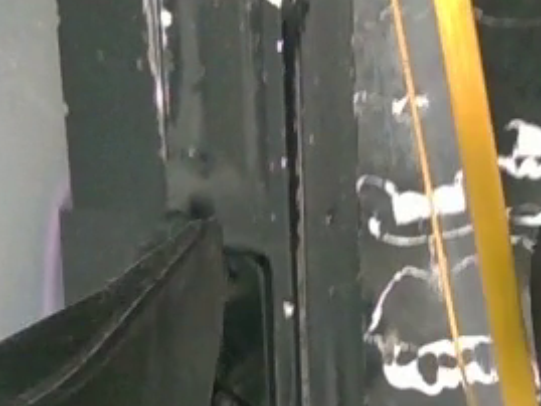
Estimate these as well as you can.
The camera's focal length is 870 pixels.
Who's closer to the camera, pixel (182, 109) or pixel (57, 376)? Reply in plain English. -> In the comparison between pixel (182, 109) and pixel (57, 376), the closer to the camera is pixel (57, 376).
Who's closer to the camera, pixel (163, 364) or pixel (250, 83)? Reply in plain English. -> In the comparison between pixel (163, 364) and pixel (250, 83), the closer to the camera is pixel (163, 364).
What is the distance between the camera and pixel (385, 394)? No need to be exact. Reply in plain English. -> The z-distance from the camera to pixel (385, 394) is 42 cm.
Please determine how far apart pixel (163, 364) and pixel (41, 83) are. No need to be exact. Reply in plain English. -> Pixel (163, 364) and pixel (41, 83) sit about 36 cm from each other.
